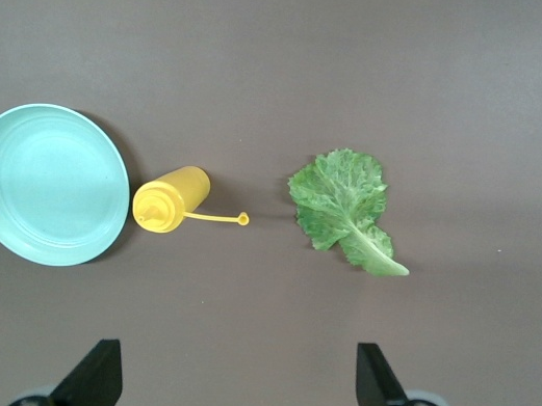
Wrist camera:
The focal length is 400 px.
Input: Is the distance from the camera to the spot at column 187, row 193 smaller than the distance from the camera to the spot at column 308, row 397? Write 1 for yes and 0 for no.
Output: 1
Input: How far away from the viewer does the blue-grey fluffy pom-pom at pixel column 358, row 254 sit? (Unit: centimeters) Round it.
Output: not in this picture
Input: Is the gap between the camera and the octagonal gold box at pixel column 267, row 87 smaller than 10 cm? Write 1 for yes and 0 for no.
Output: no octagonal gold box in view
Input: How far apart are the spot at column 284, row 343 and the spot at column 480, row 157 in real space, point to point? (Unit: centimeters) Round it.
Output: 34
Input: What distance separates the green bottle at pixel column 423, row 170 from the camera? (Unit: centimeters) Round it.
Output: not in this picture
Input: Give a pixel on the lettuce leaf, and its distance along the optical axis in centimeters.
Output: column 342, row 209, 47 cm
